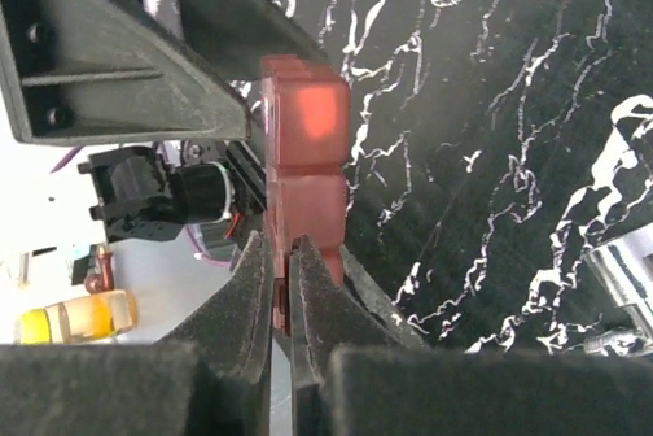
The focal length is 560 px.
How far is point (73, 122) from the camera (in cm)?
20.8
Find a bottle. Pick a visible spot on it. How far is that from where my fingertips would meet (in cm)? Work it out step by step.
Where the fingertips would meet: at (284, 245), depth ~ 14.9 cm
Bottle: at (93, 317), depth ~ 87.9 cm
Forward = object depth - fingertip depth = 87.9 - 14.9 = 73.0 cm
Right of the fingertips ~ -30.8 cm
Down from the fingertips ~ 20.7 cm
Distance = sqrt(forward**2 + right**2 + down**2) = sqrt(73.0**2 + (-30.8)**2 + 20.7**2) = 81.9 cm
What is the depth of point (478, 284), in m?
0.354
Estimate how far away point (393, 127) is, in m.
0.402
